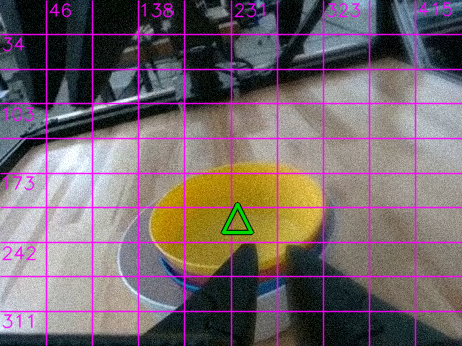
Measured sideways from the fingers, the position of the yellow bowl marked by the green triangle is 0.5 inches to the left.
